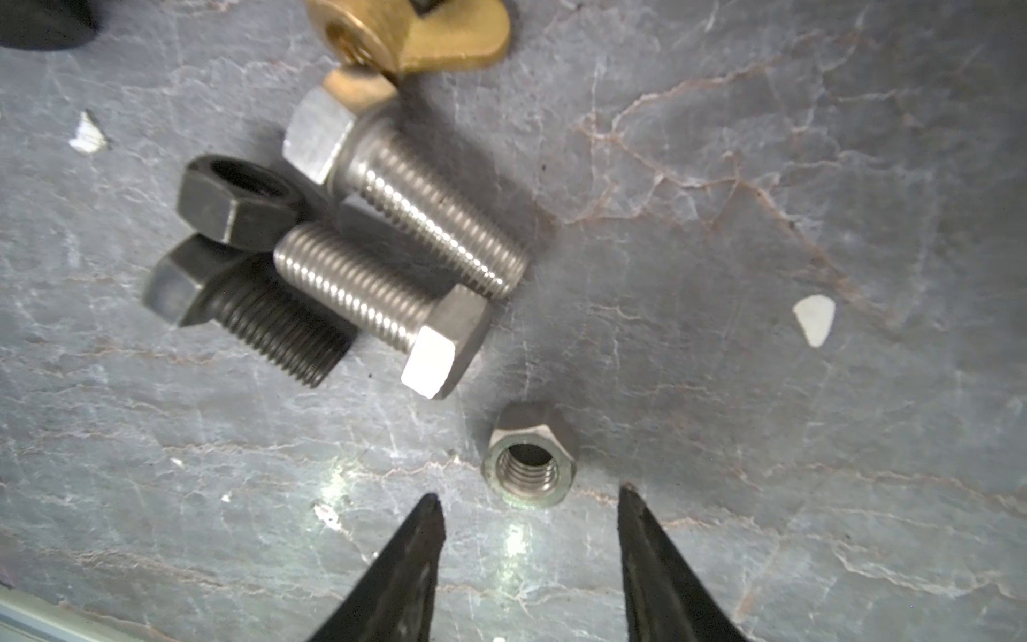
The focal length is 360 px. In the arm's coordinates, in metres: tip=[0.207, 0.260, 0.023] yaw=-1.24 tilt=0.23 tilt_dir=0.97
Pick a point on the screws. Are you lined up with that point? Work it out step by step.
Screws: pixel (361, 289)
Going straight down, the gripper lands at: (540, 505)
Offset right in the picture: about -0.042 m
Offset up in the picture: about 0.057 m
Picture right, in the arm's axes = (cos(yaw), sin(yaw)) = (cos(-1.24), sin(-1.24)) = (0.325, -0.946)
Picture up, in the arm's axes = (-sin(yaw), cos(yaw)) = (0.946, 0.325)
Move = offset right * picture right + offset up * picture up = -0.042 * (0.325, -0.946) + 0.057 * (0.946, 0.325) = (0.040, 0.058) m
Target = tip + move = (0.207, 0.260) + (0.040, 0.058) = (0.247, 0.318) m
Length of the move = sqrt(0.040^2 + 0.058^2) = 0.070 m
Lined up (within 0.02 m)? 0.070 >= 0.02, so no
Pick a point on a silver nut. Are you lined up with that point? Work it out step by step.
Silver nut: pixel (528, 456)
Going straight down, the gripper lands at: (540, 505)
Offset right in the picture: about -0.005 m
Offset up in the picture: about 0.008 m
Picture right, in the arm's axes = (cos(yaw), sin(yaw)) = (cos(-1.24), sin(-1.24)) = (0.325, -0.946)
Picture up, in the arm's axes = (-sin(yaw), cos(yaw)) = (0.946, 0.325)
Move = offset right * picture right + offset up * picture up = -0.005 * (0.325, -0.946) + 0.008 * (0.946, 0.325) = (0.006, 0.007) m
Target = tip + move = (0.207, 0.260) + (0.006, 0.007) = (0.213, 0.267) m
Length of the move = sqrt(0.006^2 + 0.007^2) = 0.009 m
Lined up (within 0.02 m)? 0.009 < 0.02, so yes
